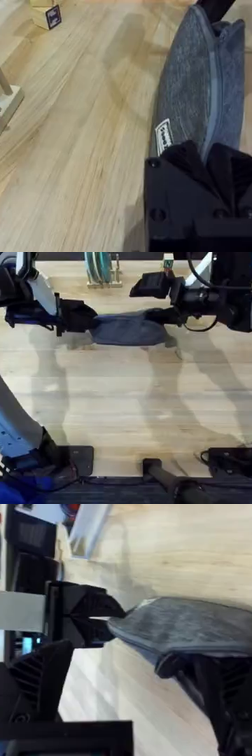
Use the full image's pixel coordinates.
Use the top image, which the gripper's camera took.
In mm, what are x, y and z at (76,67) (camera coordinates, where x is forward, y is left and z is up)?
(348, 66, 79)

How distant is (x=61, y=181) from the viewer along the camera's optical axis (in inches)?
9.86

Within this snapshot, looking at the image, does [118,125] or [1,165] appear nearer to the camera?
[1,165]

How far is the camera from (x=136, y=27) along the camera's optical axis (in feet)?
1.344

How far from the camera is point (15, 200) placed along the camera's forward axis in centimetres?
23.8

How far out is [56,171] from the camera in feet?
0.843

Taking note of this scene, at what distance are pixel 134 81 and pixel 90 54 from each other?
8.0 centimetres

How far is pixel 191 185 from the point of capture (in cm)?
12.1

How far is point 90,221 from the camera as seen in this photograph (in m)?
0.228

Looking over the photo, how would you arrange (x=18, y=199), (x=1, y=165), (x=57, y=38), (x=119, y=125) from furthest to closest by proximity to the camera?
1. (x=57, y=38)
2. (x=119, y=125)
3. (x=1, y=165)
4. (x=18, y=199)

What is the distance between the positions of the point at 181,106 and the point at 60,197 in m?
0.140

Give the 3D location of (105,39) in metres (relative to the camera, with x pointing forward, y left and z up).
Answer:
(0.388, 0.031, 0.130)

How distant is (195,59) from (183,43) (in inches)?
1.10

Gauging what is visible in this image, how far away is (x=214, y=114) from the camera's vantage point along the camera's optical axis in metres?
0.200

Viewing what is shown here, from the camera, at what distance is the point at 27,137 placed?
0.280 m

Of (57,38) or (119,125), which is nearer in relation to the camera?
(119,125)

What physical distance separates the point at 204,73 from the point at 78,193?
158 mm
